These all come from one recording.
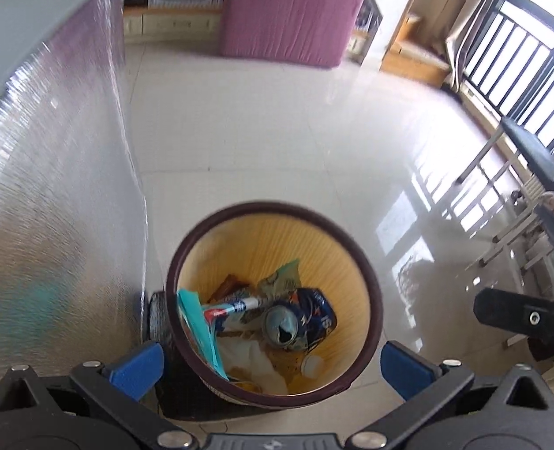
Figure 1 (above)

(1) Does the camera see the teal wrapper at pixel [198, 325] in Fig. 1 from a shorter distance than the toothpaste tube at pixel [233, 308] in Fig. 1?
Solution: Yes
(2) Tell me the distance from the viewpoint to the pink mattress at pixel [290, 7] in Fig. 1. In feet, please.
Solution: 4.8
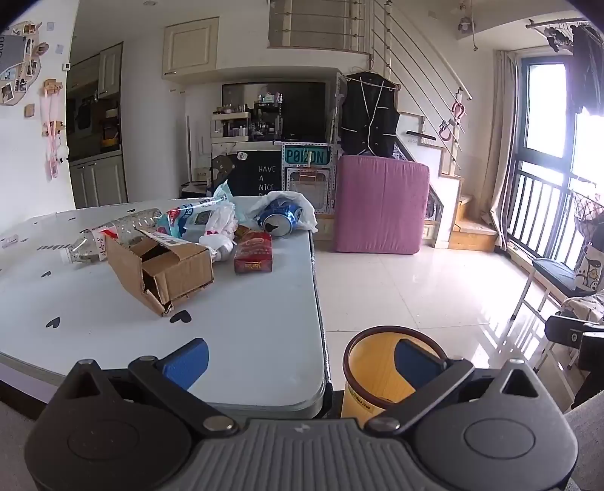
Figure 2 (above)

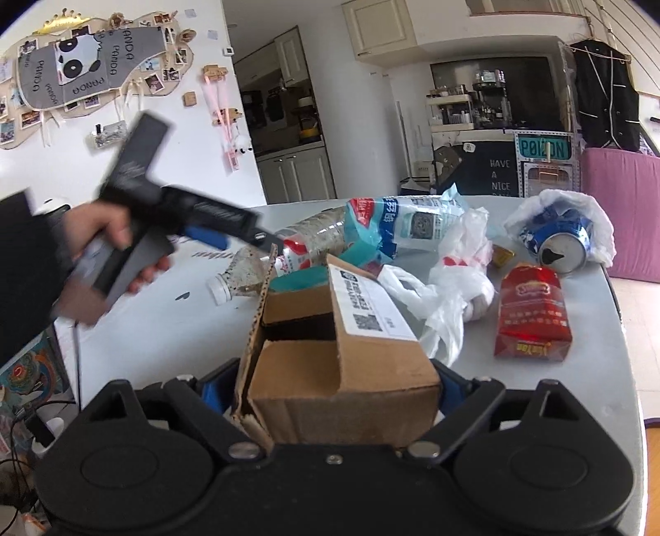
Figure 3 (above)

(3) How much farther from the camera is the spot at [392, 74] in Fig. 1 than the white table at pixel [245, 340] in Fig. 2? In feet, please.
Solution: 6.0
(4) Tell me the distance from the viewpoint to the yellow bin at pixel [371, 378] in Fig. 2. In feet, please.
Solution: 2.3
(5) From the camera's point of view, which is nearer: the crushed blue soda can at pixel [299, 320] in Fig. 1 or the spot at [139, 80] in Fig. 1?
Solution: crushed blue soda can at pixel [299, 320] in Fig. 1
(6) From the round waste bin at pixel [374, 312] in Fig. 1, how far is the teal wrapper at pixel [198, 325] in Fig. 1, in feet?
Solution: 0.7
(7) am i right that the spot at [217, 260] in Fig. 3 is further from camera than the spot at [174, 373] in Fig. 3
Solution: Yes
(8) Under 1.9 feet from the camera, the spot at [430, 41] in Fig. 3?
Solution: No
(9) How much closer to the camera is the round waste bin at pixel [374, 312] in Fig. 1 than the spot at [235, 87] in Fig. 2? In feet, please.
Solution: 5.7
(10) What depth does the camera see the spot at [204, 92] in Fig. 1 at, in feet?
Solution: 4.6
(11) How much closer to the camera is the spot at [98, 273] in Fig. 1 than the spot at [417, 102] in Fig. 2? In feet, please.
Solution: 5.0
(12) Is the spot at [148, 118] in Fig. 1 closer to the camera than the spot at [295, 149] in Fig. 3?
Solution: Yes
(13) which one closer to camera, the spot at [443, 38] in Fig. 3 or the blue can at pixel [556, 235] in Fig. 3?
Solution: blue can at pixel [556, 235] in Fig. 3
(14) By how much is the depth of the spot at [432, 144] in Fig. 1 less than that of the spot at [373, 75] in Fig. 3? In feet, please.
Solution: 1.0
